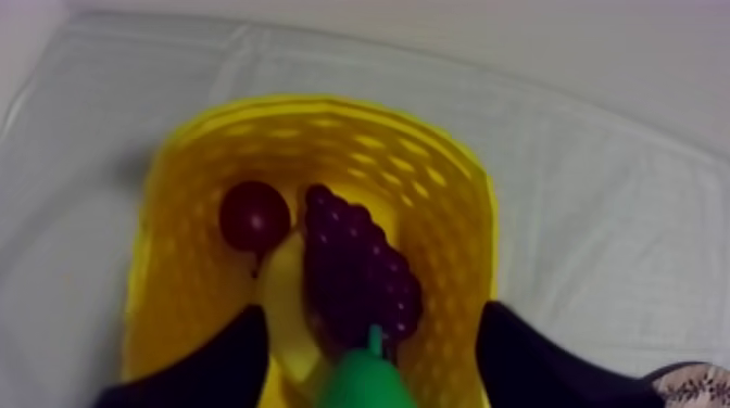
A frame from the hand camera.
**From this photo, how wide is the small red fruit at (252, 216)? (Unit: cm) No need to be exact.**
5

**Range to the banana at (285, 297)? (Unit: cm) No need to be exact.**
28

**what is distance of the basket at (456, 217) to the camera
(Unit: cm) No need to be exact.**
25

